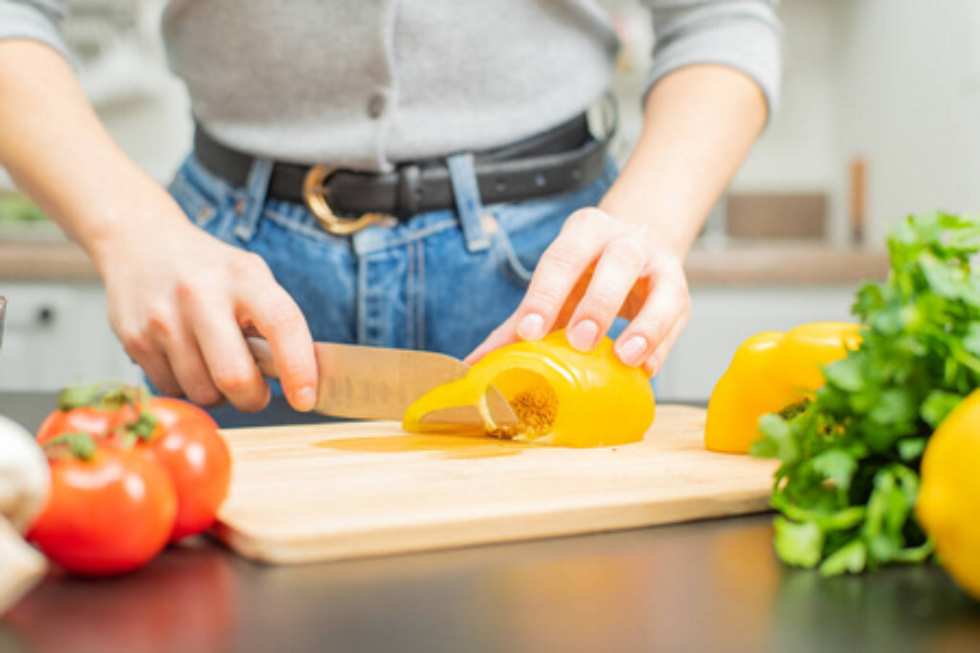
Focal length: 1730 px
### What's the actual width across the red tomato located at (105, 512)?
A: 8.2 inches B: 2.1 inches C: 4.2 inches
B

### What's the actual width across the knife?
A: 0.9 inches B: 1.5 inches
B

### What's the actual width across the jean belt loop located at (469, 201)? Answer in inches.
0.6 inches

